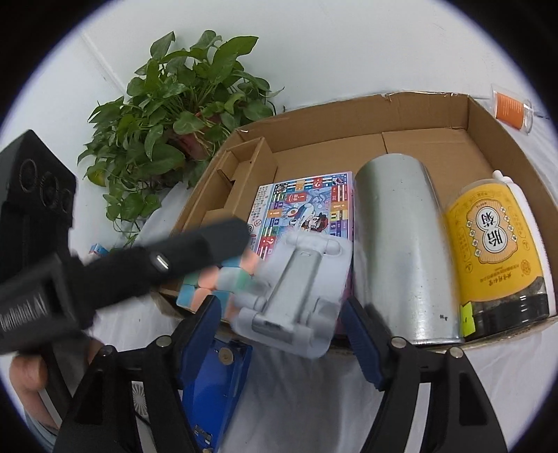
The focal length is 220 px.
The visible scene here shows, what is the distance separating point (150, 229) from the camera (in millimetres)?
467

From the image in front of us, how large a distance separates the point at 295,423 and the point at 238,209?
0.251 metres

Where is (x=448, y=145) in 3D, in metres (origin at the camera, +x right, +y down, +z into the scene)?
(0.262, -0.150, 0.236)

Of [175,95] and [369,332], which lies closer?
[369,332]

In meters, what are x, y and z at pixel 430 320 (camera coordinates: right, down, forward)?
(0.081, 0.043, 0.090)

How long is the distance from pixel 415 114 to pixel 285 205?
0.280m

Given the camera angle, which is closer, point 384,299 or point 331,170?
point 384,299

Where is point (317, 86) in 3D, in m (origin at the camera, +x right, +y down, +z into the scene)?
(0.088, -0.382, 0.425)

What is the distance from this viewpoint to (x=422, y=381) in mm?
59

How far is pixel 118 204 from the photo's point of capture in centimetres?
46.3

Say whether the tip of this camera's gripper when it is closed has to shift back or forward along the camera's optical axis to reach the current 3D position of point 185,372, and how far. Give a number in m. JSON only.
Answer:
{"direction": "back", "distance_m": 0.067}

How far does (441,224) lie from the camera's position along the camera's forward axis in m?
0.122

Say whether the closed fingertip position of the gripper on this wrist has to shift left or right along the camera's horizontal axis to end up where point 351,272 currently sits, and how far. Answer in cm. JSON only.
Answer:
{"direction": "right", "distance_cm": 5.2}

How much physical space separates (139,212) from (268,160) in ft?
1.350

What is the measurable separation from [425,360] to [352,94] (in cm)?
55.7

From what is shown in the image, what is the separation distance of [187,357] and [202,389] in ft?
0.449

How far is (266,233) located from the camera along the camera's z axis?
245mm

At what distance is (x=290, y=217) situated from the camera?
24.1 cm

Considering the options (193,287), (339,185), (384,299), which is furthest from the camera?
(339,185)

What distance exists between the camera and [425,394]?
0.115m

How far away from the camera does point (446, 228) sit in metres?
0.123

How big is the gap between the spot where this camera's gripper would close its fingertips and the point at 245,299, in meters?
0.033

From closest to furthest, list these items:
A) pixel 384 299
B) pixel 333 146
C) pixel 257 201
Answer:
pixel 384 299 < pixel 257 201 < pixel 333 146

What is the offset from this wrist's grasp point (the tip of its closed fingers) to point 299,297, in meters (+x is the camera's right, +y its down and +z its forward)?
(0.011, 0.002, 0.014)

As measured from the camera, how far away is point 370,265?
131 mm

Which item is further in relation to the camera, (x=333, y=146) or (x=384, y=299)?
(x=333, y=146)

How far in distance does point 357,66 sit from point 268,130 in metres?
0.285
